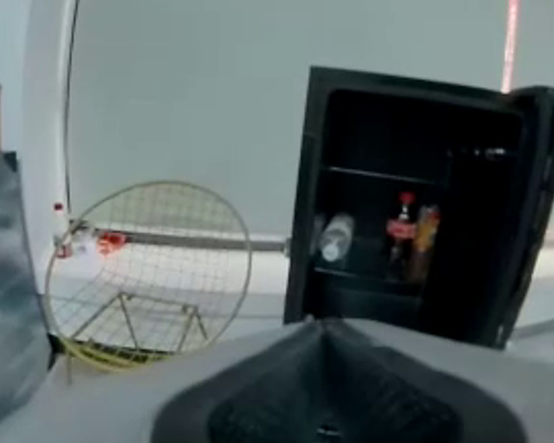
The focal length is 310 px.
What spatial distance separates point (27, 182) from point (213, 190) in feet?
2.103

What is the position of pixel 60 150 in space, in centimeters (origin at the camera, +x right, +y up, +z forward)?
(-82.0, 24.1, 103.4)

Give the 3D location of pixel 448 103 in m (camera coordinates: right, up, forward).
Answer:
(0.257, 0.174, 0.397)

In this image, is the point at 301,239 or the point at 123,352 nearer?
the point at 301,239

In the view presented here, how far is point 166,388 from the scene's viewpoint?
0.240ft

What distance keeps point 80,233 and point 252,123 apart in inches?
33.02

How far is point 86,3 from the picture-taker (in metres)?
0.864

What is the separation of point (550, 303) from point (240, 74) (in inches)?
69.37

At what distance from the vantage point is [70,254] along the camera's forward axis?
1.062 metres

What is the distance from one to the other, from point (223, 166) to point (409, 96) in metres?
0.797

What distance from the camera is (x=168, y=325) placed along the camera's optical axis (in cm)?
110.4

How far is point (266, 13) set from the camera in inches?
35.31

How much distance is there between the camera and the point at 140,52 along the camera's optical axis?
0.939 m

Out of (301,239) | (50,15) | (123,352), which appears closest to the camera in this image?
(301,239)

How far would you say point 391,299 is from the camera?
80.8cm

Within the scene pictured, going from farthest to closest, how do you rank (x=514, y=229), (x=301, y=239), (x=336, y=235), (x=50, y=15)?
(x=50, y=15), (x=336, y=235), (x=301, y=239), (x=514, y=229)

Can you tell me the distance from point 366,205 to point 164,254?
82.1cm

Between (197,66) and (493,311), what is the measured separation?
42.01 inches

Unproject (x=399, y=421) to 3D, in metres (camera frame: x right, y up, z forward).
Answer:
(0.033, -0.058, 0.077)

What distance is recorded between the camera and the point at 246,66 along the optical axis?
0.967m

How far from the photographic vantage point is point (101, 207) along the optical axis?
3.807ft

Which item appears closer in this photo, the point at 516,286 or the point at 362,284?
the point at 516,286

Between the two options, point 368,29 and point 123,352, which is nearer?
point 368,29
